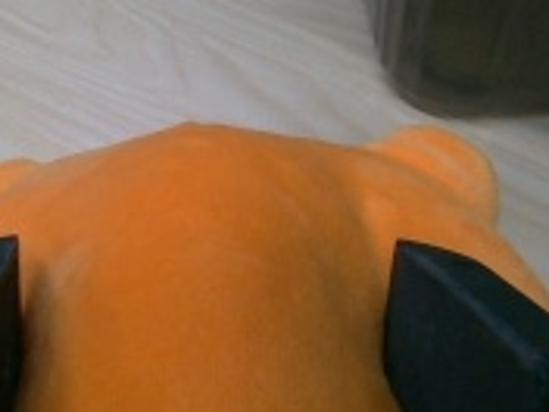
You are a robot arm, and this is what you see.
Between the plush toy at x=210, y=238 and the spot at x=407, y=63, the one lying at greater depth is the spot at x=407, y=63.
